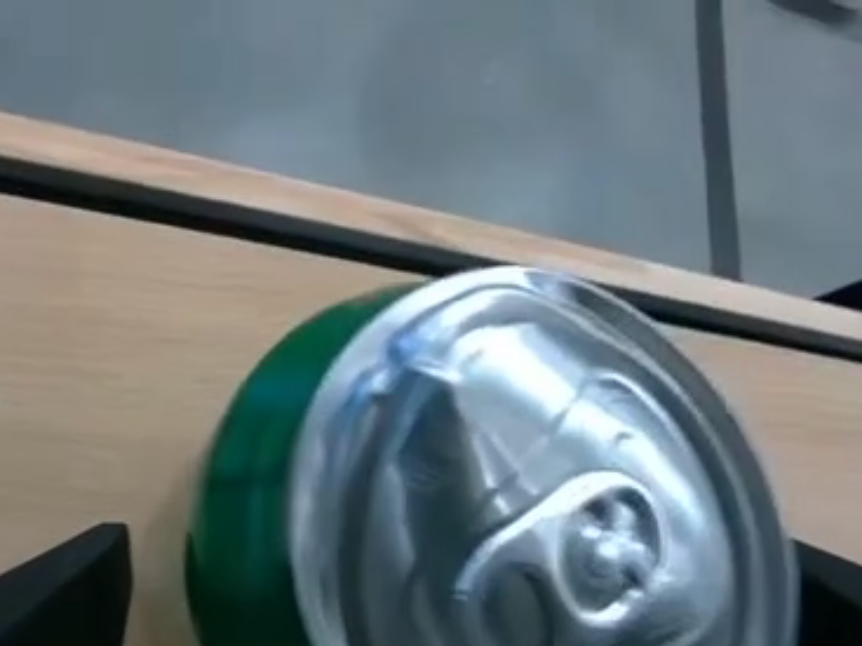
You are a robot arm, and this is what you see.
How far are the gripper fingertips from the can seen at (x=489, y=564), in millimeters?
My estimate: 29 mm.
